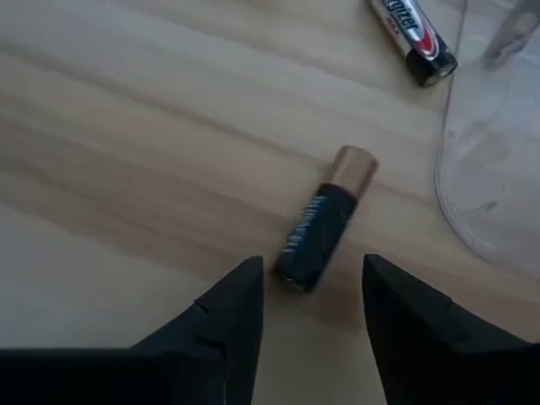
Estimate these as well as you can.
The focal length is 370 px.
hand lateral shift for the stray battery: right by 1.9 inches
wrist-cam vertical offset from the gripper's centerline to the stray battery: up by 2.4 inches
